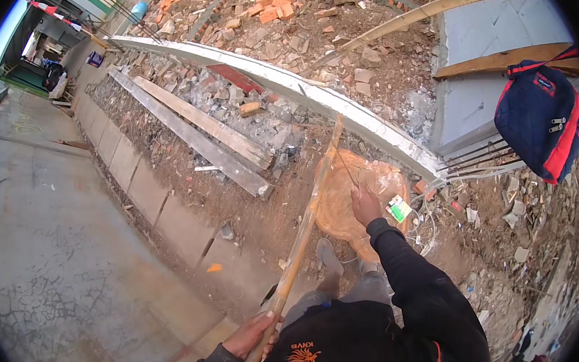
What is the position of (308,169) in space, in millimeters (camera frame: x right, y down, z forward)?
(121, -74, 1337)

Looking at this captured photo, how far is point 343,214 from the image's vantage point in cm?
74.3

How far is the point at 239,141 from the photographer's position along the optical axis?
53.84 inches

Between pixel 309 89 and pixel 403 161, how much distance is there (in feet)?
2.279

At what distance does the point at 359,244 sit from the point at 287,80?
993 millimetres

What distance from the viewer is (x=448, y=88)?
3.187ft

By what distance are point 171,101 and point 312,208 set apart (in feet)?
5.850

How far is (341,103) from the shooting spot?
107.7 centimetres

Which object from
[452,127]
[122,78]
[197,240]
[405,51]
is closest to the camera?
[452,127]

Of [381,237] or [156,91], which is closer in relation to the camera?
[381,237]

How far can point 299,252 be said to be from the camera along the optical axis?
0.472 meters

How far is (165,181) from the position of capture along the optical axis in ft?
5.500

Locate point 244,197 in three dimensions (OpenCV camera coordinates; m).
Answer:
(-0.310, 0.113, 1.434)

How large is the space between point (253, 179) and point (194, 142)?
0.593 metres

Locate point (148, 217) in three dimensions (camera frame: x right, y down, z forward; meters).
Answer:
(-1.346, 0.340, 1.679)

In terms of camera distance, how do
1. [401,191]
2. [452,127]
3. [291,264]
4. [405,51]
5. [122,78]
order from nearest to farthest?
[291,264] → [401,191] → [452,127] → [405,51] → [122,78]

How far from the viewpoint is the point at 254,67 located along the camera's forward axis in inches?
48.51

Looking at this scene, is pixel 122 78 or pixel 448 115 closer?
pixel 448 115

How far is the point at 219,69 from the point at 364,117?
1.001 metres

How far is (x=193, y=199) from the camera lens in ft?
5.206

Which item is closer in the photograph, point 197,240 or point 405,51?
point 405,51

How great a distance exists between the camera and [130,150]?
6.062 feet

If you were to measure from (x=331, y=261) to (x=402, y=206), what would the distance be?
69.4cm
